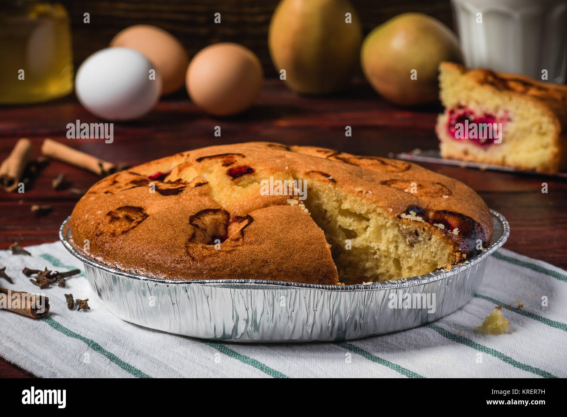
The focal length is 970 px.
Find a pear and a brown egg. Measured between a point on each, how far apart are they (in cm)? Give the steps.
Pear: pixel (408, 57), depth ≈ 69.7 cm
Brown egg: pixel (157, 52), depth ≈ 72.3 cm
Offset in the image plane ≈ 18.4 cm
Depth offset = 72.3 - 69.7 = 2.6 cm
Distance = sqrt(offset in the image plane^2 + depth offset^2) = sqrt(18.4^2 + 2.6^2) = 18.6 cm
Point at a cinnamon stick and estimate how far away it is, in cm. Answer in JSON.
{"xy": [76, 158], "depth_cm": 61.9}
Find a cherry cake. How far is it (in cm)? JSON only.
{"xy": [277, 222], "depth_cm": 42.9}
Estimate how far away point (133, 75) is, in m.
0.668
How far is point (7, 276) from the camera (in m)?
0.467
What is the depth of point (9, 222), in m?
0.530
